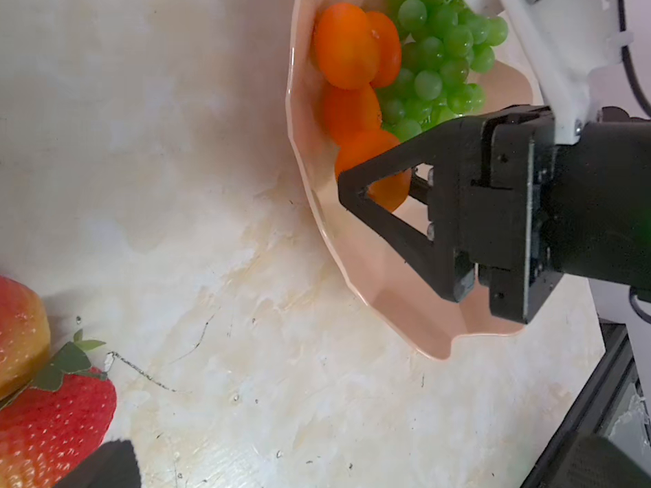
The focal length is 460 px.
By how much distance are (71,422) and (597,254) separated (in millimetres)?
192

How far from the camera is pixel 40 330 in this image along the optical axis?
16.6 cm

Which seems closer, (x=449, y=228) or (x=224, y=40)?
(x=449, y=228)

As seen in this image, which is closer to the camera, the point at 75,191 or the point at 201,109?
the point at 75,191

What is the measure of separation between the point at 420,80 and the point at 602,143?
0.153 m

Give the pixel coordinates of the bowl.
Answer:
(392, 278)

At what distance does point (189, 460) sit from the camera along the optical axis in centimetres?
22.2

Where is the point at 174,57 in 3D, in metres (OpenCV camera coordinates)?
(-0.077, -0.090, 0.235)

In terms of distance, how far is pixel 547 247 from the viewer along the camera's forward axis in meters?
0.165

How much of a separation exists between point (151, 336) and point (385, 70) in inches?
7.38

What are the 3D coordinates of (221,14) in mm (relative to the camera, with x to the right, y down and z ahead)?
(-58, -121, 255)

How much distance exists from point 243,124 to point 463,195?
142 millimetres

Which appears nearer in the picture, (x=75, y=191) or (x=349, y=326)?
(x=75, y=191)

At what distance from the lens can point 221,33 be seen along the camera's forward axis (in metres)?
0.254

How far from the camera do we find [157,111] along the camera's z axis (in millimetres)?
226

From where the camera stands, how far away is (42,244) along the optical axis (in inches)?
7.51

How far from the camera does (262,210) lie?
10.24 inches

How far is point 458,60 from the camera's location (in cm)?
28.3
